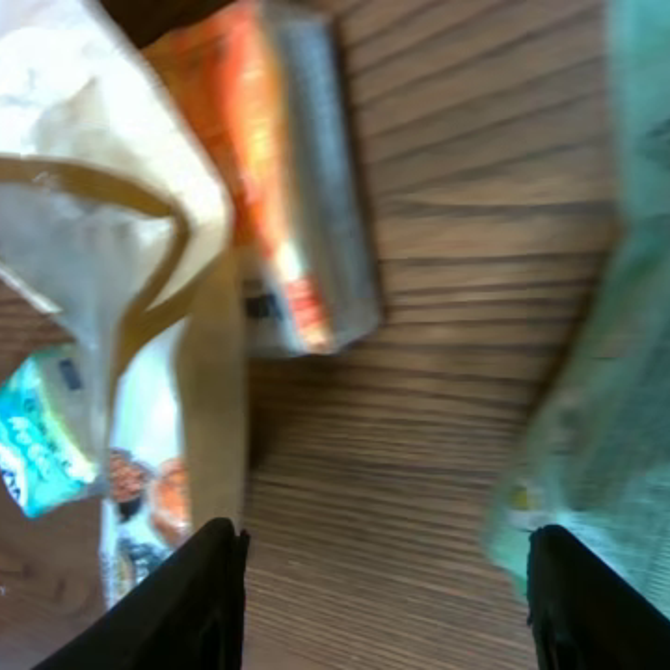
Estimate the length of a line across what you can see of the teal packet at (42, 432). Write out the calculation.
Actual size ≈ 5.6 cm
Endpoints: (16, 371), (72, 499)
Size in pixels = sqrt((72 - 16)^2 + (499 - 371)^2) = 140 px
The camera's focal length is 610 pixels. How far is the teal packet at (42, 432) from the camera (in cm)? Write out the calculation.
Distance = focal length * actual size / size in pixels = 610 * 5.6 / 140 = 24.4 cm
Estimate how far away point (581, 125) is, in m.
0.122
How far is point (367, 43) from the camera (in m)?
0.140
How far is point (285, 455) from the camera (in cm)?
19.8
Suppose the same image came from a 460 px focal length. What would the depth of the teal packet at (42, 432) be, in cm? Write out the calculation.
Distance = focal length * actual size / size in pixels = 460 * 5.6 / 140 = 18.4 cm
